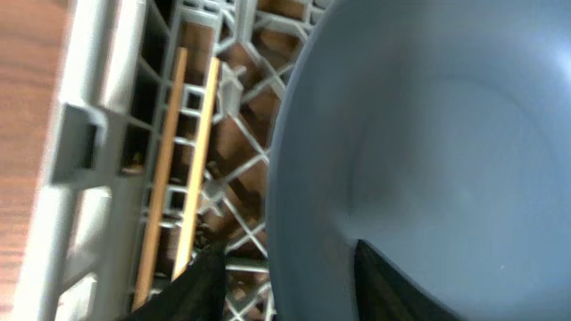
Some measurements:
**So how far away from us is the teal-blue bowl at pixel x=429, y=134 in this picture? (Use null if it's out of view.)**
128 millimeters

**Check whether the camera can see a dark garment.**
no

